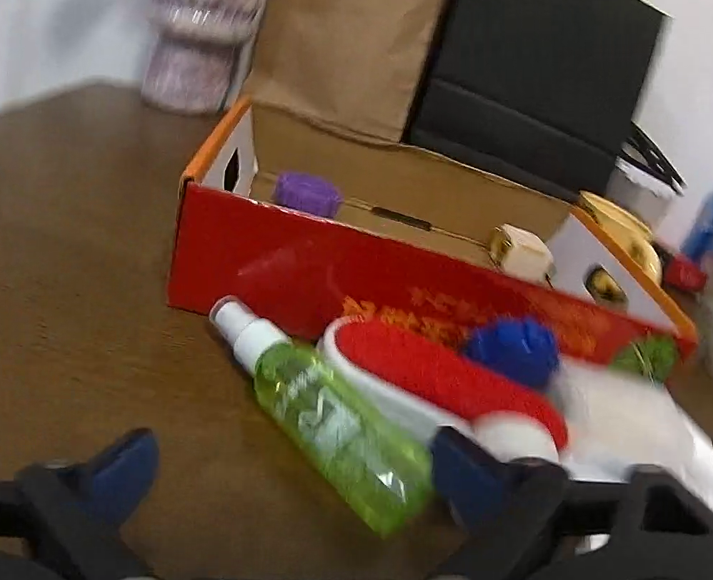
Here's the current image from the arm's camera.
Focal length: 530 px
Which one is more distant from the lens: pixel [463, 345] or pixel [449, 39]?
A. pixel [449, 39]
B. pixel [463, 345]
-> A
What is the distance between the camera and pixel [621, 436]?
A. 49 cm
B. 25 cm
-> B
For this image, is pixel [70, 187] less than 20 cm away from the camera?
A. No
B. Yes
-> A
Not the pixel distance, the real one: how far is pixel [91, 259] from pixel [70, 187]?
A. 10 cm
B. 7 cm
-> A
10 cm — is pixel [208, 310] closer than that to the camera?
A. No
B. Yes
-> A
